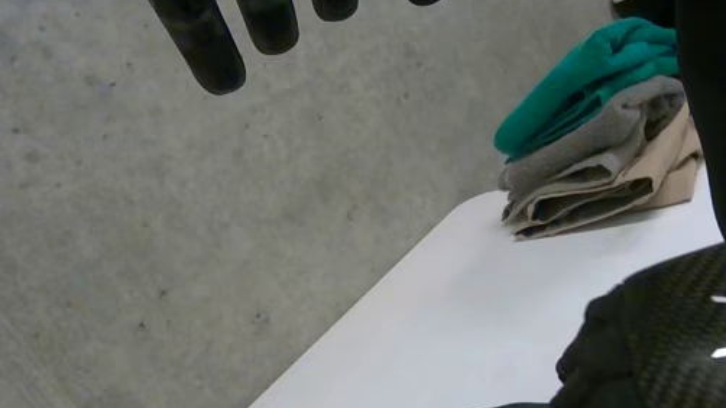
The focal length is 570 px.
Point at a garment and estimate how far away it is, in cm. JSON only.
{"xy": [631, 51], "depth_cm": 60.4}
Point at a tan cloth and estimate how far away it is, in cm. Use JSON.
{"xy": [576, 200], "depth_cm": 64.0}
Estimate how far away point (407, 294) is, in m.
0.737
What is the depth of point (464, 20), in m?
1.126
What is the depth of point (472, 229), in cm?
84.3
